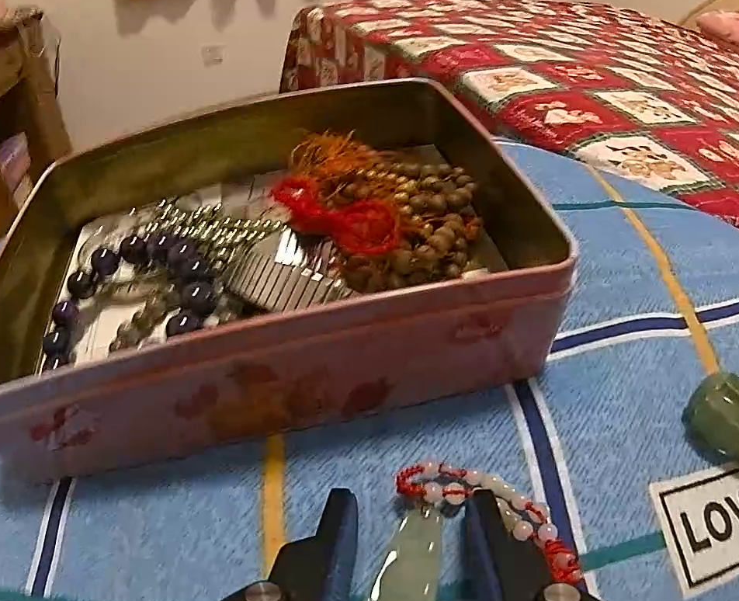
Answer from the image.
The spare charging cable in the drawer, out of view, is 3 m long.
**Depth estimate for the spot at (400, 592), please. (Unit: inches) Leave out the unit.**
3.9

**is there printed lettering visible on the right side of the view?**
yes

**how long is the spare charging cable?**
3 m

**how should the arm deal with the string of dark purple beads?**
Grip it lightly and lift slowly so the string doesn't snag or snap.

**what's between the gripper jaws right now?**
a pale green pendant

